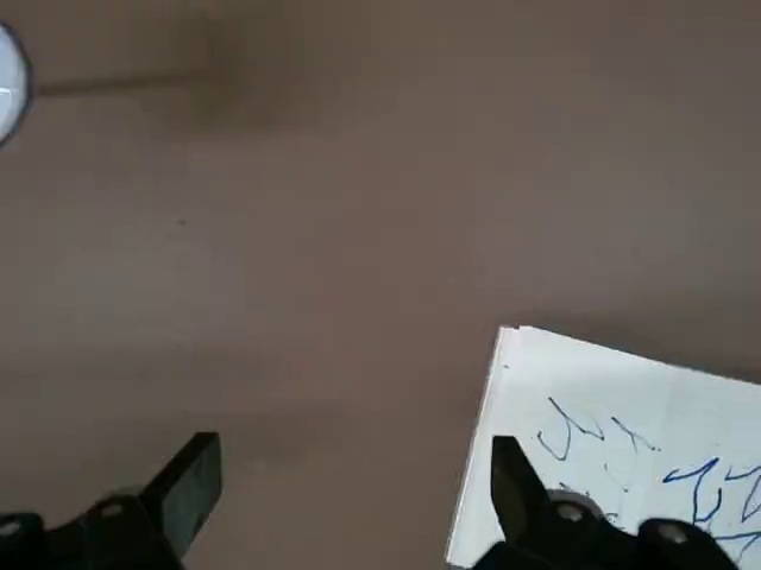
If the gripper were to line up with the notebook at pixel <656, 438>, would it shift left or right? right
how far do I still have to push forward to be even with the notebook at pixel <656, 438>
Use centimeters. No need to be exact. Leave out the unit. 23
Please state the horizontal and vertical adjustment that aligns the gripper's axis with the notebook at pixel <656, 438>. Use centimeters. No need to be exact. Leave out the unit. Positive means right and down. [24, 11]
